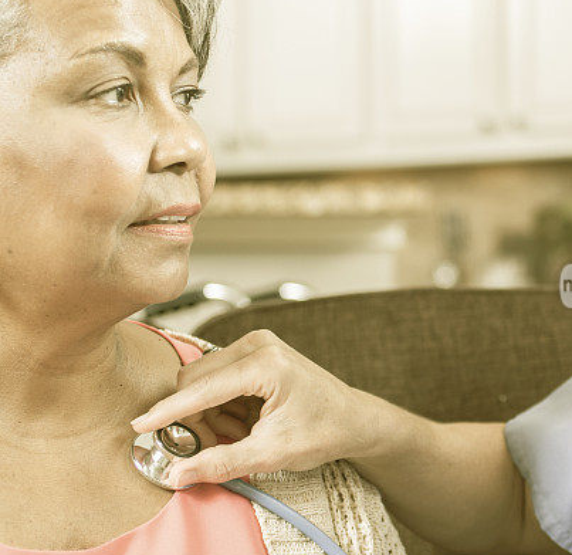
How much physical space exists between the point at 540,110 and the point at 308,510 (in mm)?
3856

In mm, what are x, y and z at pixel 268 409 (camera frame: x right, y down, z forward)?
(-13, 105, 1088)

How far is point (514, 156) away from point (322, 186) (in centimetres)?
92

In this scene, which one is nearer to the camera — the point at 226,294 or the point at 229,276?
the point at 226,294

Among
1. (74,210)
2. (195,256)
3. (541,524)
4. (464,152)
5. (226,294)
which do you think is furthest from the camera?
(464,152)

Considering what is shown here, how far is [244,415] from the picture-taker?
3.79 ft

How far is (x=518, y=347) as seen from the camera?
1418 mm

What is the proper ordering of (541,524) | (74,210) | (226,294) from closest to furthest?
(74,210)
(541,524)
(226,294)

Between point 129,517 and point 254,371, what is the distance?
5.9 inches

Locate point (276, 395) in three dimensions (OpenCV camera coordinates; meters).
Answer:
(-0.01, 0.09, 1.09)

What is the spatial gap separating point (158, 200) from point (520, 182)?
4.28 meters

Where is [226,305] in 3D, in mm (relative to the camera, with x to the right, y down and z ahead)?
(-74, 35, 1702)

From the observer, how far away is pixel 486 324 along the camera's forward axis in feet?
4.66

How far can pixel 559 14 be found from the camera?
4.75m

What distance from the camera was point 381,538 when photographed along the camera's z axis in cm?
116

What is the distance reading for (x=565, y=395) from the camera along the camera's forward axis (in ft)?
4.01

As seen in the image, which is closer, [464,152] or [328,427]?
[328,427]

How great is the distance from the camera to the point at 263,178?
559cm

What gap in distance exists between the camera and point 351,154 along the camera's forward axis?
16.9 feet

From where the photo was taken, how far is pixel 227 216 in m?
2.82

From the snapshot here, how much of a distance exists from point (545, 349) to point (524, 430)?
21 centimetres

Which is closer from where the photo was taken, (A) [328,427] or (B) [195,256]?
(A) [328,427]

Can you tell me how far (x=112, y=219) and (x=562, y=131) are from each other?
3.97m
